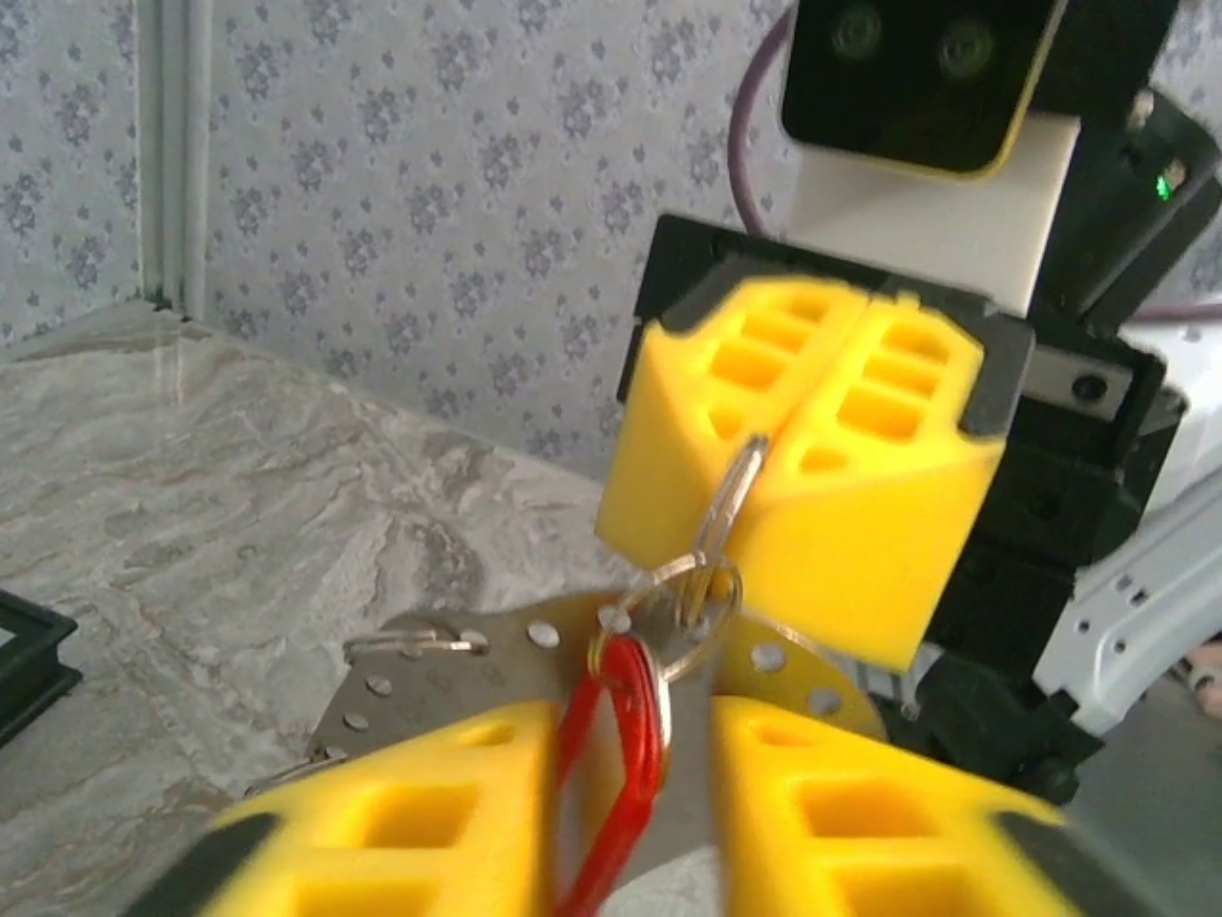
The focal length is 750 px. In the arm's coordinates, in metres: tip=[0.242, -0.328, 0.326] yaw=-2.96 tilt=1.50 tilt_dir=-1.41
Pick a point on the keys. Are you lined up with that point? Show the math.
Keys: pixel (638, 721)
Spot straight below the gripper: (630, 741)
Offset right in the image ≈ -0.002 m
Offset up in the image ≈ -0.006 m, after correcting for the viewing angle (in raw pixels, the point is above the landing spot)
Image right, in the arm's axes = (cos(yaw), sin(yaw)) = (cos(-2.96), sin(-2.96)) = (-0.984, -0.181)
Image up, in the arm's axes = (-sin(yaw), cos(yaw)) = (0.181, -0.984)
Move = offset right × image right + offset up × image up = -0.002 × (-0.984, -0.181) + (-0.006) × (0.181, -0.984) = (0.001, 0.006) m
New position = tip + move = (0.242, -0.328) + (0.001, 0.006) = (0.243, -0.322) m
Distance to move = √(0.001² + 0.006²) = 0.006 m
Lined up (within 0.02 m)? 0.006 < 0.02, so yes
